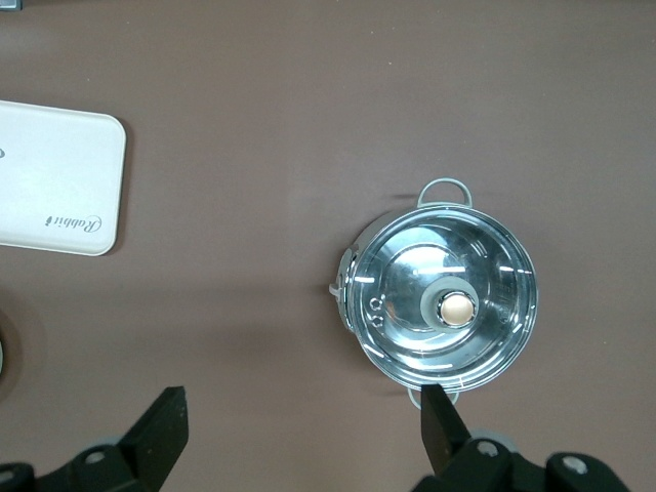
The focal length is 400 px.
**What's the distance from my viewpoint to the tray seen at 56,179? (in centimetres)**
It's about 61.4 cm away.

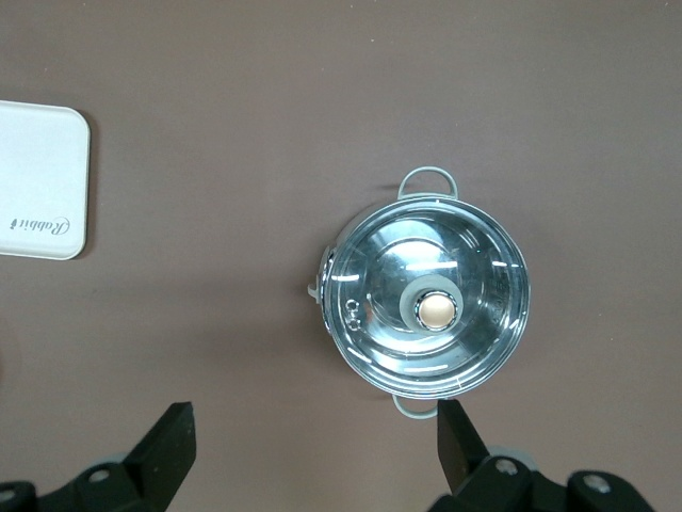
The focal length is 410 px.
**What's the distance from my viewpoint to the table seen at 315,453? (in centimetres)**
It's about 64.0 cm away.

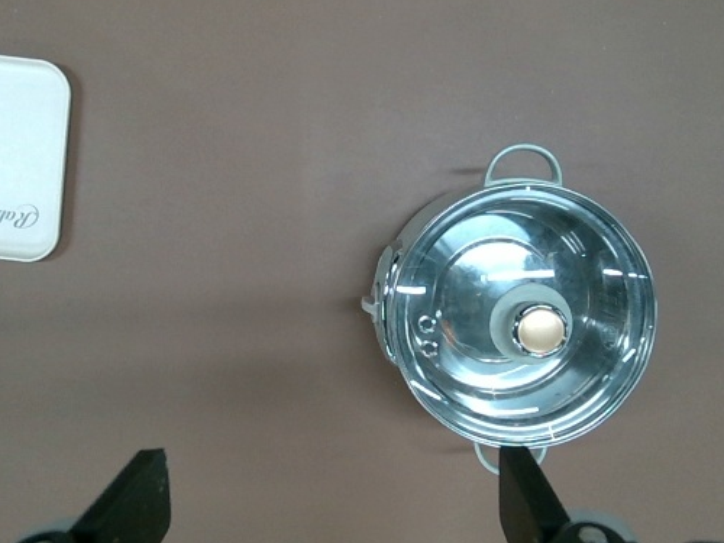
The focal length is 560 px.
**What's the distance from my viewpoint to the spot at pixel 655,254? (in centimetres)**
It's about 62.4 cm away.

